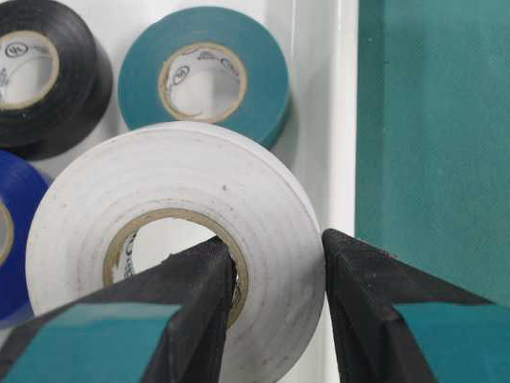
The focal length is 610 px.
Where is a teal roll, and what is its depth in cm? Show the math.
Position in the image: (236, 43)
Edges: (124, 61), (287, 84)
Size in pixels = √((287 − 124)² + (84 − 61)²) = 165 px
Actual size ≈ 7.1 cm
Depth = focal length × actual size ÷ size in pixels = 610 × 7.1 ÷ 165 = 26.2 cm
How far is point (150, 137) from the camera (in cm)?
13.3
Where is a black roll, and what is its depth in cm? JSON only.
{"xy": [46, 128], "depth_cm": 25.6}
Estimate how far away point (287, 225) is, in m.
0.14
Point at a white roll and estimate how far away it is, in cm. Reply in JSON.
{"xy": [198, 171], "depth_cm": 13.5}
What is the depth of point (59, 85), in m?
0.26
